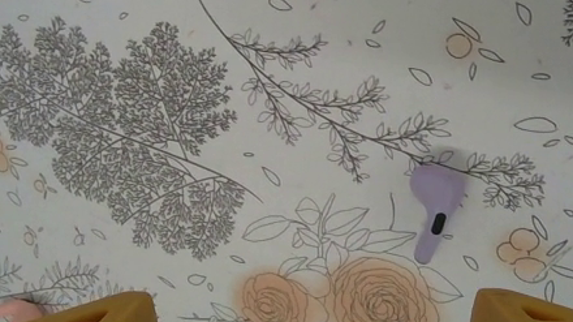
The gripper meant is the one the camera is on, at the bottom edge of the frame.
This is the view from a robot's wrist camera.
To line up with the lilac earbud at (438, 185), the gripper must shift right.
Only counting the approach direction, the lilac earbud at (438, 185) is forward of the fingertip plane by 2.4 inches.
